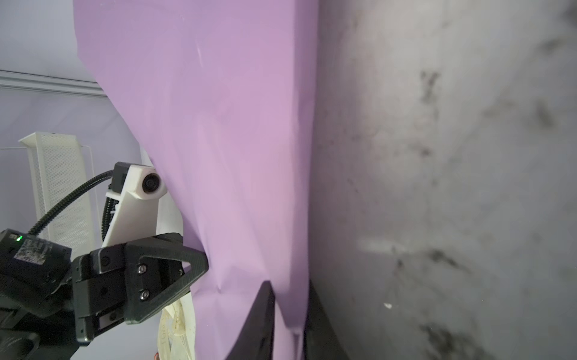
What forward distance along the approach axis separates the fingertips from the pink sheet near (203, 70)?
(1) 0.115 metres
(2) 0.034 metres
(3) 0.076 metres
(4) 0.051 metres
4
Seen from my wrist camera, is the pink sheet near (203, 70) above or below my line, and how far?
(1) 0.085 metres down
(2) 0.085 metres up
2
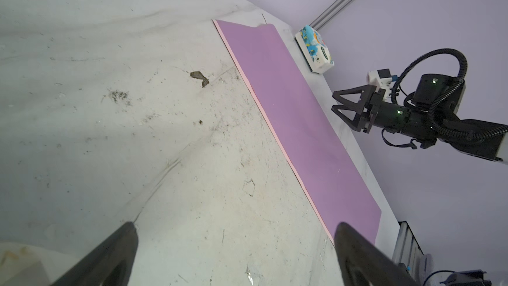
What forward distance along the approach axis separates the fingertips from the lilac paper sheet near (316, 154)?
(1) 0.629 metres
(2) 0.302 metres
2
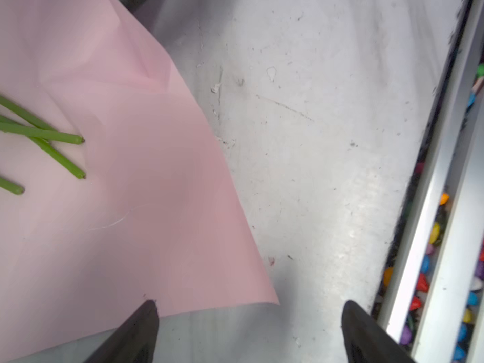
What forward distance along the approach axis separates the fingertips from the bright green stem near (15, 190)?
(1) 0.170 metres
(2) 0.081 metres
2
